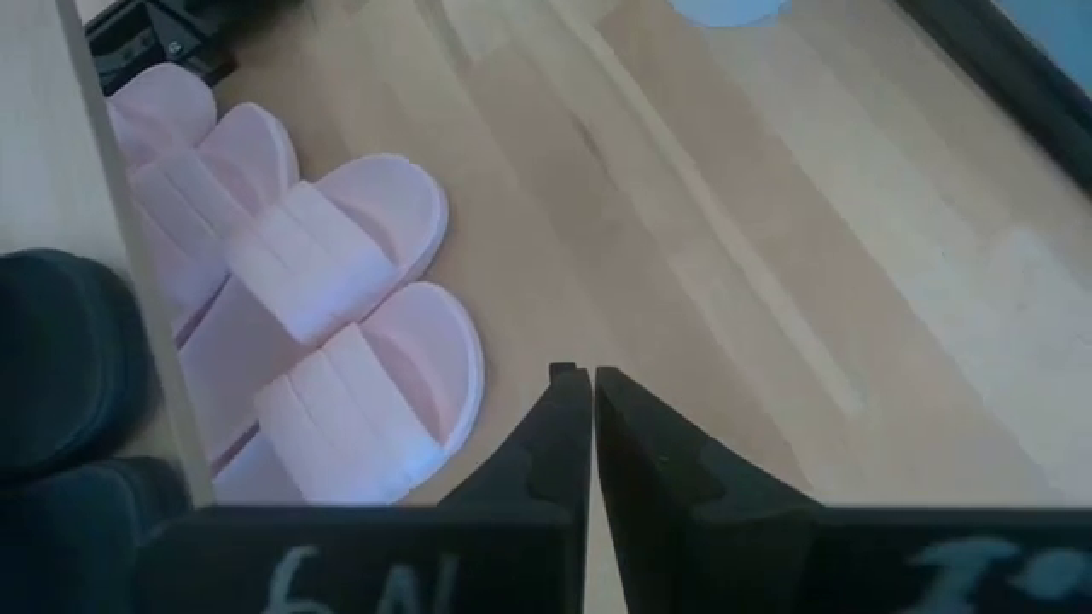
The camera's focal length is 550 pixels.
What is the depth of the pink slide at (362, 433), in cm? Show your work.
True span ≈ 9.7 cm
Endpoints: (306, 357), (407, 492)
Span in the image = √((407 - 306)² + (492 - 357)²) = 169 px
Distance = focal length × true span / span in the image = 550 × 9.7 / 169 = 31.6 cm
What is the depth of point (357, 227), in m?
0.329
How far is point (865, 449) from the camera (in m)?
0.284
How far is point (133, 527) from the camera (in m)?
0.181
